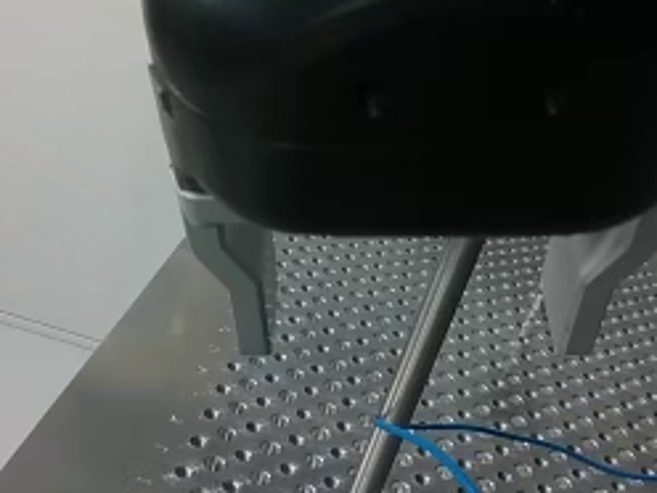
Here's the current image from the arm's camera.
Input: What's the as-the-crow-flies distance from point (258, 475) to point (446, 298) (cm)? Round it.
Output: approximately 13 cm
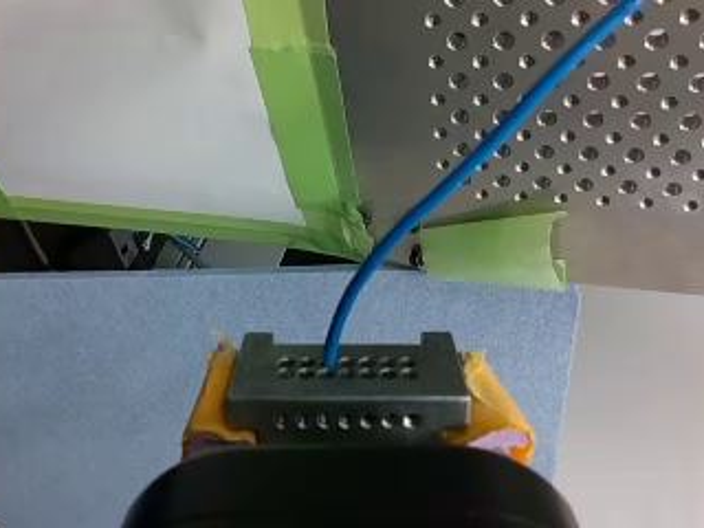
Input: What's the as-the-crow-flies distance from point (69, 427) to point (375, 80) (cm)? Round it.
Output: approximately 43 cm
